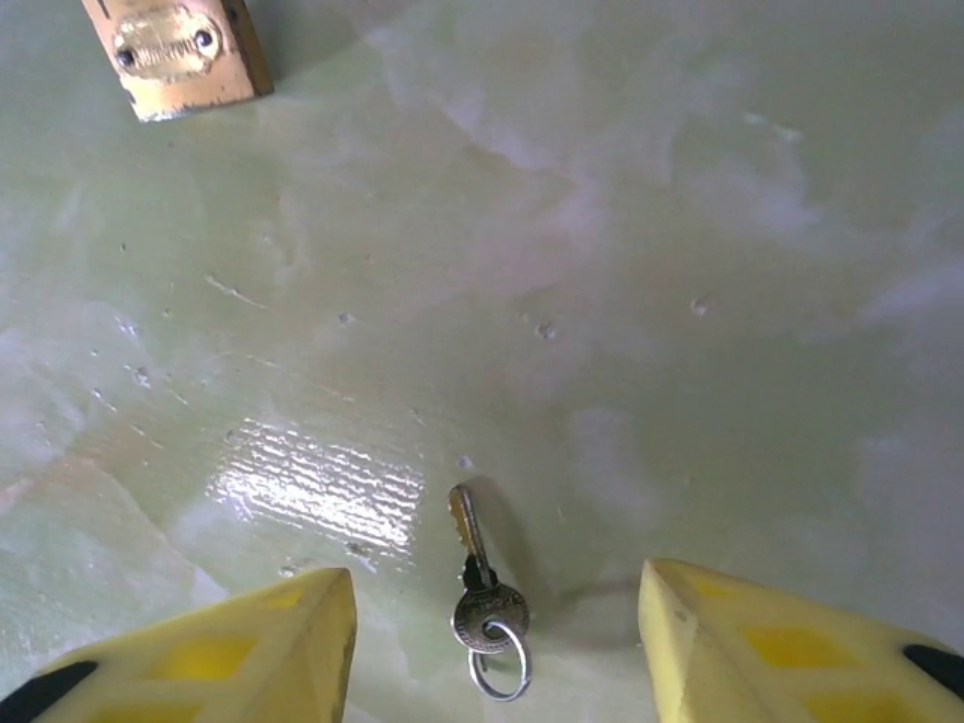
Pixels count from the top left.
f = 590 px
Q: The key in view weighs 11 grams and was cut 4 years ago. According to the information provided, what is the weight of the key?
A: The key weighs 11 grams.
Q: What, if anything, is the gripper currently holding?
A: Nothing; the gripper is empty.
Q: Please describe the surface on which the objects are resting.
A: The objects rest on a glossy, greenish surface with a marbled pattern and small scratches.
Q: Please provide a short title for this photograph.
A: A Small Key and a Brass-Coloured Padlock
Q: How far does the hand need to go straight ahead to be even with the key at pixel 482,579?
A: 21 mm
